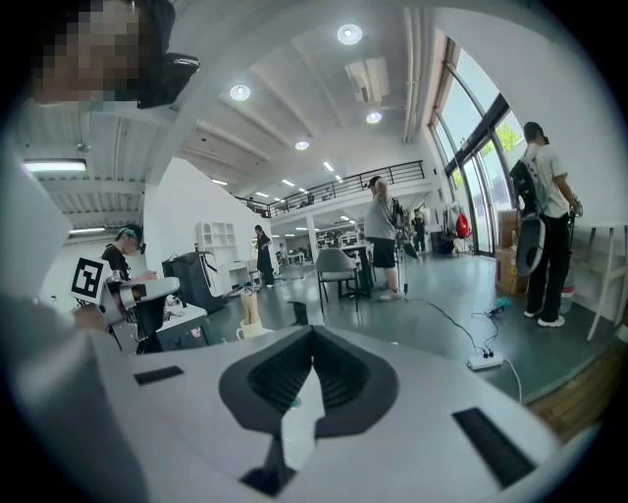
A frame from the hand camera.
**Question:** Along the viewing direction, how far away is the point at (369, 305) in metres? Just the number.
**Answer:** 1.76

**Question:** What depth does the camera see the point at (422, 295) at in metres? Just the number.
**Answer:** 1.66

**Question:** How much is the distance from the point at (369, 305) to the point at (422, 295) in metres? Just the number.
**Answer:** 0.73

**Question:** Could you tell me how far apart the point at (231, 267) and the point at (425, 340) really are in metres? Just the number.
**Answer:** 3.90

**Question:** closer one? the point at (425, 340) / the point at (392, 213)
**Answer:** point at (425, 340)

